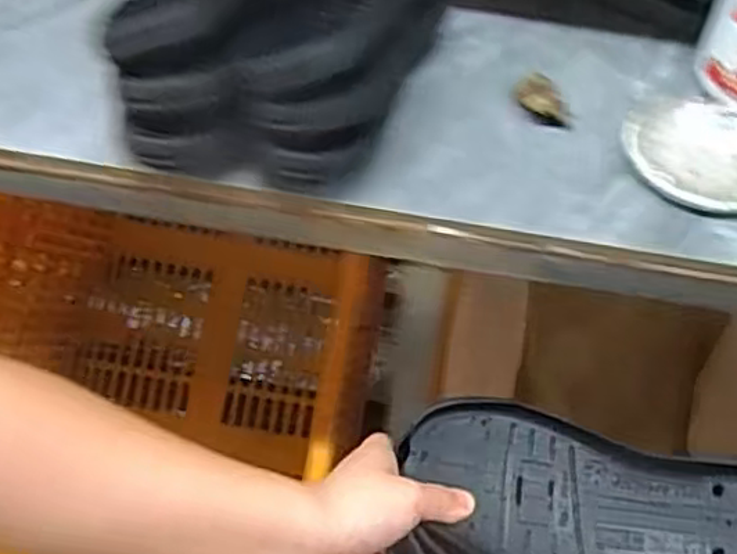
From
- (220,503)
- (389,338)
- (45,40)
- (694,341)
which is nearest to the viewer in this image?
(220,503)

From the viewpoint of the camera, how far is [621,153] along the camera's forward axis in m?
0.517

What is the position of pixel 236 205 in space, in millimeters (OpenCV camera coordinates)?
(-79, -44, 511)

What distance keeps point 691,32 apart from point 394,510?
1.379 ft

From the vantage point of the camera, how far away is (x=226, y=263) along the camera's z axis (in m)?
1.333

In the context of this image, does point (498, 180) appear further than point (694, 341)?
No

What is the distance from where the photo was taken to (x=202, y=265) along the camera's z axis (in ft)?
4.341

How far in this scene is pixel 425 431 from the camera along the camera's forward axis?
526 millimetres

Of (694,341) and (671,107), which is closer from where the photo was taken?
(671,107)

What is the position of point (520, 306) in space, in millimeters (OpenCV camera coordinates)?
(239, 45, 1297)

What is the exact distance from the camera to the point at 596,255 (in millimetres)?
488

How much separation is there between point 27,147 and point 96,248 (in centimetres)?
77.9

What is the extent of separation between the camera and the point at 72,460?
0.400m

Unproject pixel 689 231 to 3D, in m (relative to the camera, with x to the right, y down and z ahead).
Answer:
(0.190, -0.027, 0.480)

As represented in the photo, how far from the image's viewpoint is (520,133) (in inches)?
21.31

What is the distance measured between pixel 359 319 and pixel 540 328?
1.079 ft

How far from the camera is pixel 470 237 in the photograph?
496 millimetres

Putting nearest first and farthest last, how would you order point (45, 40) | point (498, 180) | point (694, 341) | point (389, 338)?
point (498, 180), point (45, 40), point (694, 341), point (389, 338)

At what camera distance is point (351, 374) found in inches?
58.86

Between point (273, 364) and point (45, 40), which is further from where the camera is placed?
point (273, 364)

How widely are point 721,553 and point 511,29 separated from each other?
1.315ft

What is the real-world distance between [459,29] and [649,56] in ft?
0.473
